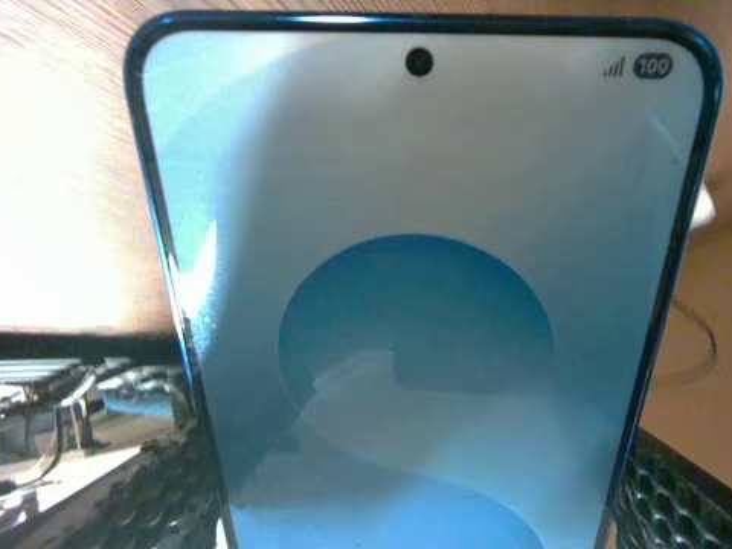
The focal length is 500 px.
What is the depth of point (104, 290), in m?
0.341
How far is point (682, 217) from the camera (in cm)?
7.1
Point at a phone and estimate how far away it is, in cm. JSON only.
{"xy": [423, 173], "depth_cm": 6.9}
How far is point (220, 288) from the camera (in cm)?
7.6
